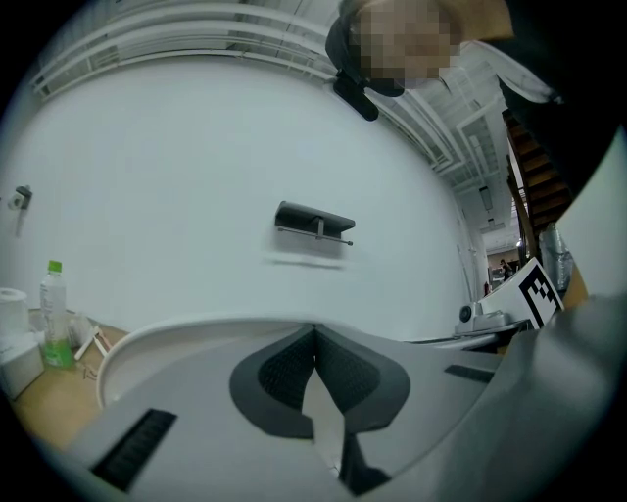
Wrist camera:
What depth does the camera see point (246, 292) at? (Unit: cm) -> Looks like 41.9 cm.
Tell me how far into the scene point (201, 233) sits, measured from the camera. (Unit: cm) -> The depth is 39.5 cm.
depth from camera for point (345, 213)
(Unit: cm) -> Depth: 64.9 cm.
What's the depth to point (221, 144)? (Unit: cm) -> Its depth is about 47.0 cm.
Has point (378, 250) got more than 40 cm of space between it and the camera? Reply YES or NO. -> YES.
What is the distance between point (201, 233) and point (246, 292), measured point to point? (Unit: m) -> They're about 0.230 m apart.
